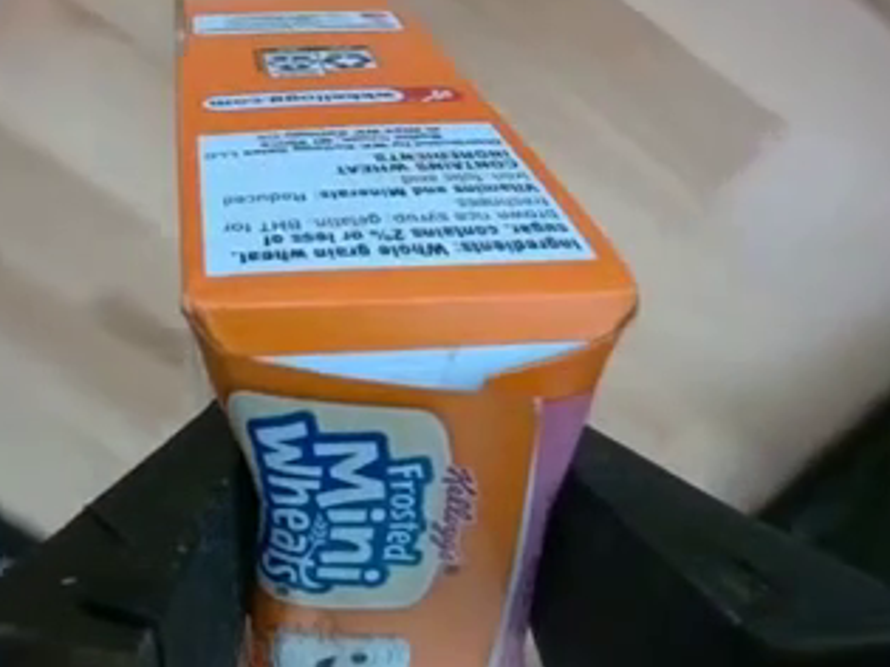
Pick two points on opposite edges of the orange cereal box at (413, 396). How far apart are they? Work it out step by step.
Physical size ≈ 3.3 cm
Edges: (219, 403), (595, 391)
Size in pixels = √((595 - 219)² + (403 - 391)²) = 376 px
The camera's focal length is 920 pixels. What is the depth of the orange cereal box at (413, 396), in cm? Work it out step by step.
Depth = focal length × physical size / size in pixels = 920 × 3.3 / 376 = 8.1 cm
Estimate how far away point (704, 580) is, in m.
0.064
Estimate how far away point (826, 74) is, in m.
0.249
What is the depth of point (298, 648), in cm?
9.1
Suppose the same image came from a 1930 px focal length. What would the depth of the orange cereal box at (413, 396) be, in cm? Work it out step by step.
Depth = focal length × physical size / size in pixels = 1930 × 3.3 / 376 = 16.9 cm
